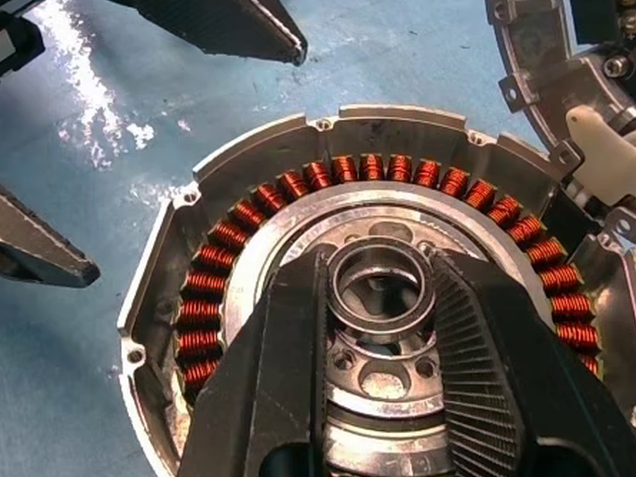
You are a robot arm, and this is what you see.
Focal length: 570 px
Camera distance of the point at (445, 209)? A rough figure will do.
12 cm.

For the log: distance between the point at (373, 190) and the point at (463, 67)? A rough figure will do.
9 cm.

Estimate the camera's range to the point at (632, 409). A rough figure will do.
10 cm.

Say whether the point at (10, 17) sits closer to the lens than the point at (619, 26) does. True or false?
False.

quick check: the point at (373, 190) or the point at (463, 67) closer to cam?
The point at (373, 190).

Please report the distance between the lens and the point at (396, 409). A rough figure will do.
10 cm.

